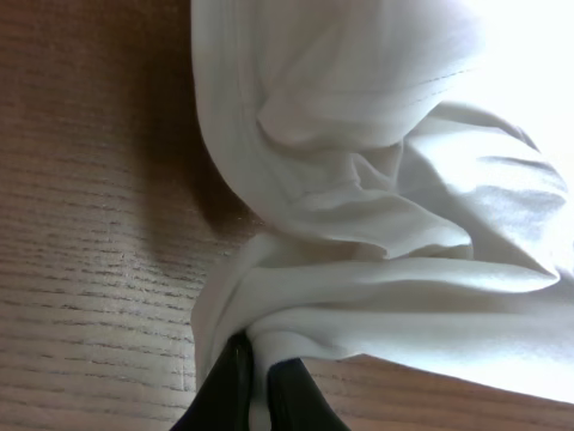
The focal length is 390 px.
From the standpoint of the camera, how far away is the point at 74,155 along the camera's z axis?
4.86 inches

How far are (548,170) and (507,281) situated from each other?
0.045 metres

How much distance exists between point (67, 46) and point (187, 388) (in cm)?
12.9

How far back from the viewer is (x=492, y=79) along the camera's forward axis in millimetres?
141

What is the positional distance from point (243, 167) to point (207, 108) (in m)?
0.022

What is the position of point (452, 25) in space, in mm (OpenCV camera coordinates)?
(52, -60, 126)

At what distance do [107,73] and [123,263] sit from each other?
0.064 metres

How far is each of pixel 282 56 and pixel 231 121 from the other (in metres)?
0.026

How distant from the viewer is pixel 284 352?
0.263 feet

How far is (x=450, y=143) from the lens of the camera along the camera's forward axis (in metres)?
0.143

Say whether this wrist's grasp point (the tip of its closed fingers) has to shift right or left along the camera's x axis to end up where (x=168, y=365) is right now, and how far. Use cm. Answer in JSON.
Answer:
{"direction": "left", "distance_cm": 3.8}

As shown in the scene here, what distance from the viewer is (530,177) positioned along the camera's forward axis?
15.3cm

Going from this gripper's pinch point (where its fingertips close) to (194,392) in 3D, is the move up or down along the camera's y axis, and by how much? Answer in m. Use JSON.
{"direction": "down", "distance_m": 0.036}

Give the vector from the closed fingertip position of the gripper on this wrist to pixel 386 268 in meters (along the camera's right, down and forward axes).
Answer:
(0.041, -0.016, 0.039)

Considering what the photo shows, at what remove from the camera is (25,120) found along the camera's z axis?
0.118 metres

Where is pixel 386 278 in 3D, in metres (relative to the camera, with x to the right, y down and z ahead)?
(0.033, 0.021, 0.133)

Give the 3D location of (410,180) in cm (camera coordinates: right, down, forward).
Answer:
(4.4, -1.3, 14.2)

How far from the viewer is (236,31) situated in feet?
0.394

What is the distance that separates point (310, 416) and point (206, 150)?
9.5cm

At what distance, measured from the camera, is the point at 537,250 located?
15.4 centimetres

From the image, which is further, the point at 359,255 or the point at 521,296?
the point at 521,296

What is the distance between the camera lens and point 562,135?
0.505ft

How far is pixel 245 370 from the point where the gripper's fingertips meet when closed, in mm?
21

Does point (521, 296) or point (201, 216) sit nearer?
point (201, 216)
